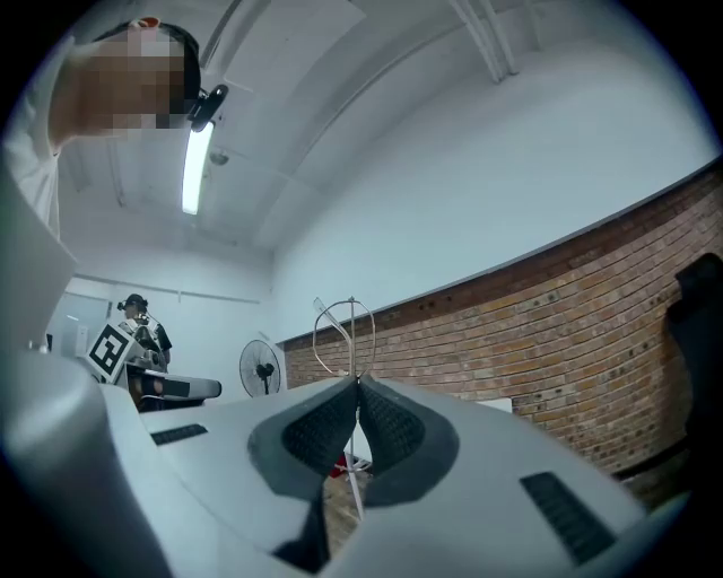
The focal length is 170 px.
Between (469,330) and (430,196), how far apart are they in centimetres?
85.2

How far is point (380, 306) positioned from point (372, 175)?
119.3 centimetres

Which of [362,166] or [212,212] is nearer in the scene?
[362,166]

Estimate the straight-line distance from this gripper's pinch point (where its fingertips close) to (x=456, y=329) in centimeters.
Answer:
99.1

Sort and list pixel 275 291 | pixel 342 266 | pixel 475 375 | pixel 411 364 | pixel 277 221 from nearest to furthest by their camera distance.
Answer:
1. pixel 475 375
2. pixel 411 364
3. pixel 342 266
4. pixel 277 221
5. pixel 275 291

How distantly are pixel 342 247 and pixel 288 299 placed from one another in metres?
1.163

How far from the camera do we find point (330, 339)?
1690 mm

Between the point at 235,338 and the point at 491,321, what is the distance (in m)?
2.888

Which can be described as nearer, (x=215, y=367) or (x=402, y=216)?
(x=402, y=216)

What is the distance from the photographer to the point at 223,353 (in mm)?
1914

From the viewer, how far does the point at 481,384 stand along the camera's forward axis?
747 mm

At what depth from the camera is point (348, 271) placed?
141.9 centimetres

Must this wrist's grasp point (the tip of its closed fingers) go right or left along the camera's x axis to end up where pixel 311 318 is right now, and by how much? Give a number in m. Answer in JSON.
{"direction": "left", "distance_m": 0.509}

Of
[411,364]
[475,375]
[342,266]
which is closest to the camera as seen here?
[475,375]

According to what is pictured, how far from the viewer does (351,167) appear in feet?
5.379

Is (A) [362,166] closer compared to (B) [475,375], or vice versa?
(B) [475,375]

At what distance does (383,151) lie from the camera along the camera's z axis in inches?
52.39

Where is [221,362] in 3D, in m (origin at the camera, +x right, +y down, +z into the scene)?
(-1.906, 0.981, 1.863)

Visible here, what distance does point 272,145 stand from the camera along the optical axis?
1.310 meters

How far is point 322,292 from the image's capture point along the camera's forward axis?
164.0cm

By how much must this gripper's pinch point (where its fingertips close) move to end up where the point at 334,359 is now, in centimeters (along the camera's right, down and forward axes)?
(-24.7, 61.4, 149.2)

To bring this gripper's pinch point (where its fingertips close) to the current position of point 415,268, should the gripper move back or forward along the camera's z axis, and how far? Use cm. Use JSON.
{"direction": "forward", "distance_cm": 89.3}

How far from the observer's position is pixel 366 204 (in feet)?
4.526

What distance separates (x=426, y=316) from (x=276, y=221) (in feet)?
8.099

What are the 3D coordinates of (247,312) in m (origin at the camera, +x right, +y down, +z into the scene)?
(-1.744, 0.317, 2.354)

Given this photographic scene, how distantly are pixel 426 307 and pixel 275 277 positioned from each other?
251.1 cm

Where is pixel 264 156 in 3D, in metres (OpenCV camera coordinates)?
(-1.021, -1.443, 1.394)
